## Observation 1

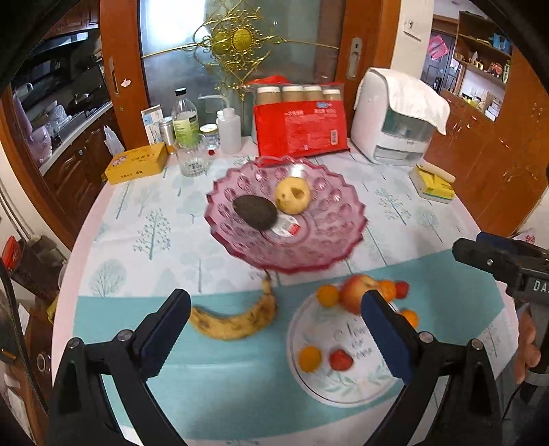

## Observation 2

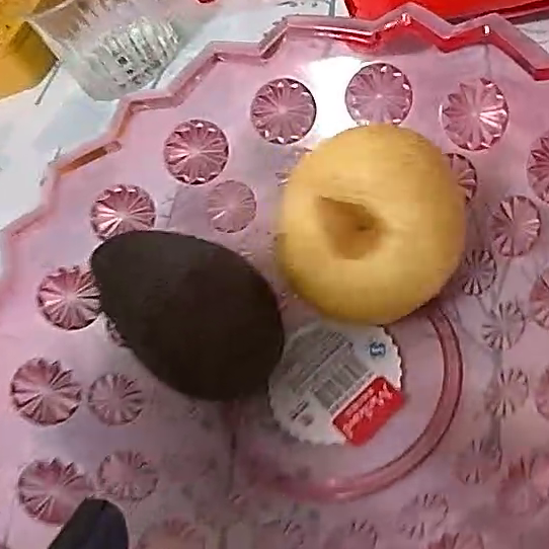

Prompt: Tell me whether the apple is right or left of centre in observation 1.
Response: right

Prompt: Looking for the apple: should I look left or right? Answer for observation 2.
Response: right

